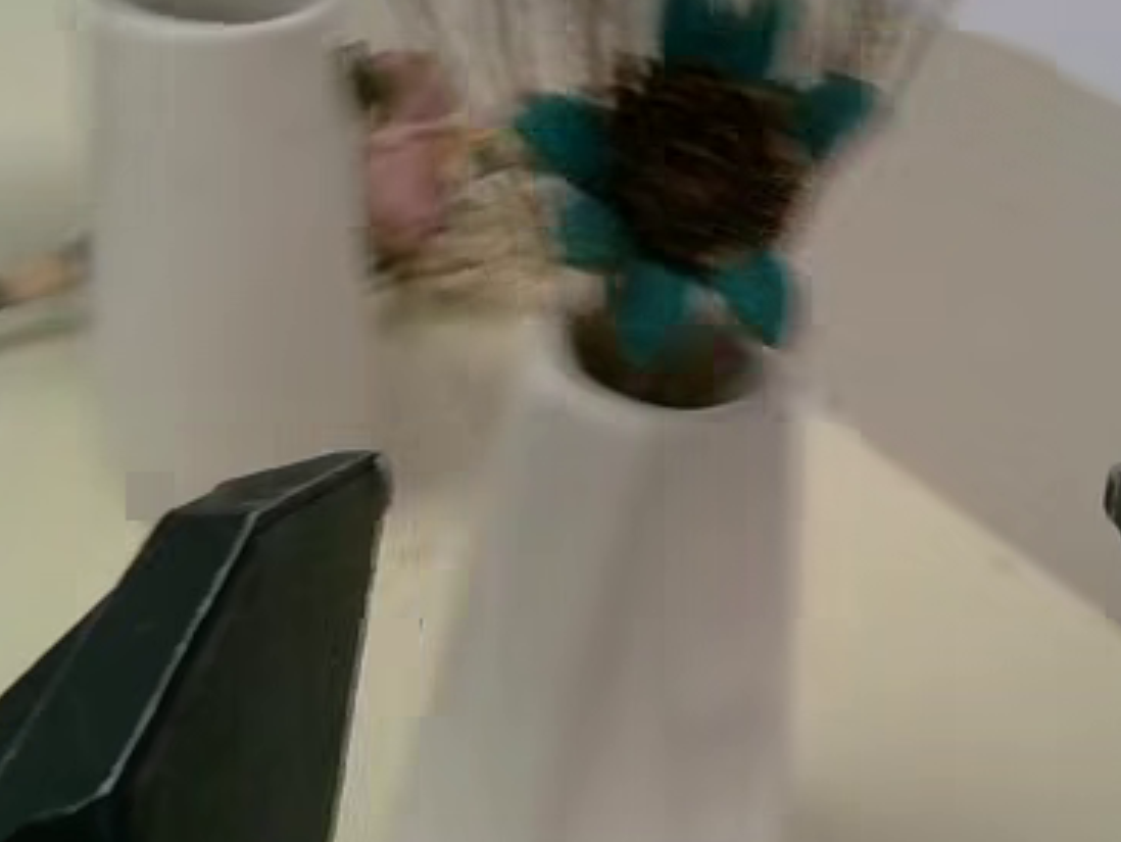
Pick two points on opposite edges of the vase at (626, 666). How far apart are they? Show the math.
Actual size ≈ 6.3 cm
Edge pixels: (445, 642), (788, 689)
Size in the image = √((788 − 445)² + (689 − 642)²) = 346 px
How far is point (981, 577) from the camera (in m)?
0.39
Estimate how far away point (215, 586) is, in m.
0.07
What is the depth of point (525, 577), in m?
0.19
